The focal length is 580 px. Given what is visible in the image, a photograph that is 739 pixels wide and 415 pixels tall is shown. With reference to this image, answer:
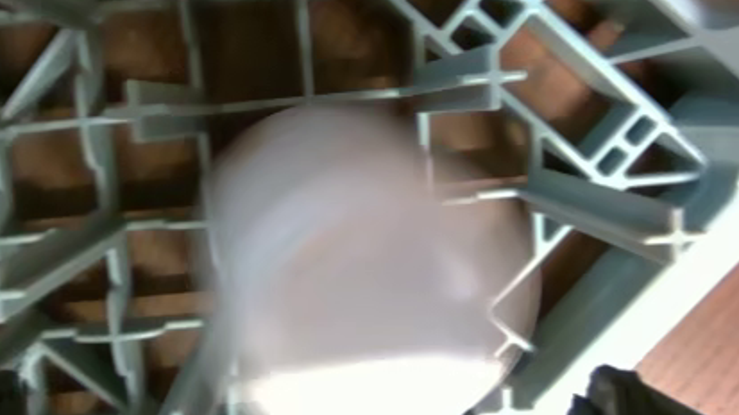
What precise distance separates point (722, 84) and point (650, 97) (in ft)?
0.10

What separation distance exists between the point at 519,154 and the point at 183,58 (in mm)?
126

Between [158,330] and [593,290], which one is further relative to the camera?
[593,290]

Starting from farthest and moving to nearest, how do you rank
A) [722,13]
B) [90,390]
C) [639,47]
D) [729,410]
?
1. [729,410]
2. [90,390]
3. [639,47]
4. [722,13]

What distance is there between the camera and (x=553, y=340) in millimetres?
219

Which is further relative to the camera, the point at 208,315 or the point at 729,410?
the point at 729,410

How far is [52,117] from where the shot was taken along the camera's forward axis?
0.19 meters

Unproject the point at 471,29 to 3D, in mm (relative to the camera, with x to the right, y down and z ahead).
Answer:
(34, -60, 202)

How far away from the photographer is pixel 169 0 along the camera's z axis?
18.5 cm

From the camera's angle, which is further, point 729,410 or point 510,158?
point 729,410

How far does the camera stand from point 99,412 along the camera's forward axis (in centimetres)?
20.9

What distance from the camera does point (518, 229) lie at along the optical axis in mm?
215

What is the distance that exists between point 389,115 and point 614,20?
0.08 meters

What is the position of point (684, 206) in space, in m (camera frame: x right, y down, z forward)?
(0.105, 0.000, 0.211)

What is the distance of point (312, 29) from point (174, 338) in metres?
0.12

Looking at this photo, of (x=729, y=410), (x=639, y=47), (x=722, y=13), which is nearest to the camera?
(x=722, y=13)

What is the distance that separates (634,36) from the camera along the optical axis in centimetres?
19.5

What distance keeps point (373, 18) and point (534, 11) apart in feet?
0.17

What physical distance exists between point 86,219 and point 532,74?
163mm

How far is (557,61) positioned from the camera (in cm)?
21.6

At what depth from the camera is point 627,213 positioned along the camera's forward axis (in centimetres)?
14.8

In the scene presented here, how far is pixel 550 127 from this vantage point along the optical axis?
0.723ft

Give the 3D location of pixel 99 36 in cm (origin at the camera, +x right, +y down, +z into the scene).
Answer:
(-9.5, -6.0, 19.3)
